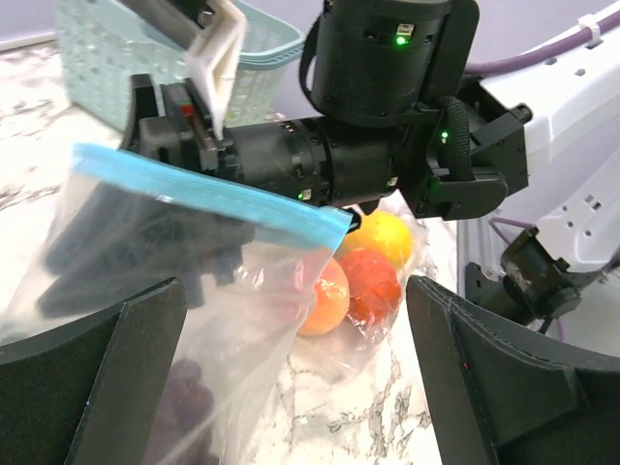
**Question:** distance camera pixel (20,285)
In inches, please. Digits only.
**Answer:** 12.2

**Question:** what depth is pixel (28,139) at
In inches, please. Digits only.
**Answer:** 16.8

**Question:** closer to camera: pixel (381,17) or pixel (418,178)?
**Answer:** pixel (381,17)

